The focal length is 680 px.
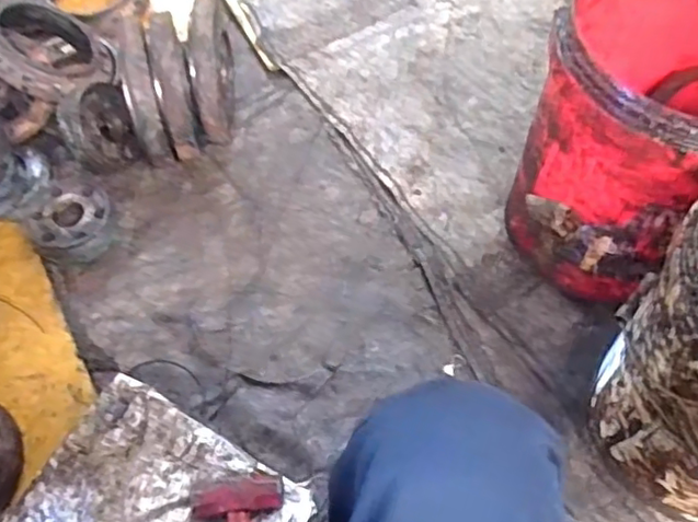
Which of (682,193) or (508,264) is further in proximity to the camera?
(508,264)

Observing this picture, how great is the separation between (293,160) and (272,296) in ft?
0.779

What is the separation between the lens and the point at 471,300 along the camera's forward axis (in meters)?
0.929

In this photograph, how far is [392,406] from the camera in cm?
35.7

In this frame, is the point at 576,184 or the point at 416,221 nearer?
the point at 576,184

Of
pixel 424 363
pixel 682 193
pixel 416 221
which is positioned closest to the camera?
pixel 682 193

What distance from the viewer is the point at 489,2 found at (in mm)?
1245

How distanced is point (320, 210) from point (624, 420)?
497 millimetres

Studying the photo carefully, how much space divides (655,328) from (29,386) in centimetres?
73.8

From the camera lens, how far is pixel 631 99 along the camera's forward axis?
691 millimetres

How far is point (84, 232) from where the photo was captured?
0.916 meters

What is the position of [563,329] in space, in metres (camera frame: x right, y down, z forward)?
(0.290, 0.096, 0.916)

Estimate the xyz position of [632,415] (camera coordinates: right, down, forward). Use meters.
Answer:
(0.307, 0.169, 0.723)

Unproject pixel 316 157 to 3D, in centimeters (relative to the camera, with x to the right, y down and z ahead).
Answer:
(-5.0, -15.2, 105.2)

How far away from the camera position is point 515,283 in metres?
0.949

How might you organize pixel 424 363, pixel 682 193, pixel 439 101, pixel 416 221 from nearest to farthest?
pixel 682 193, pixel 424 363, pixel 416 221, pixel 439 101

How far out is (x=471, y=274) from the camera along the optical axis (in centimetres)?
94.9

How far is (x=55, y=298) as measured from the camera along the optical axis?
0.907 metres

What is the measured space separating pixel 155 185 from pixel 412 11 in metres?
0.539

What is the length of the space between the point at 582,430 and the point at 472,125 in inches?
19.79

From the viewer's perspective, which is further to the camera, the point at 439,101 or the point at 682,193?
the point at 439,101

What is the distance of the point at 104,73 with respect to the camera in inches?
41.75

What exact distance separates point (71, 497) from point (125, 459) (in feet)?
0.247
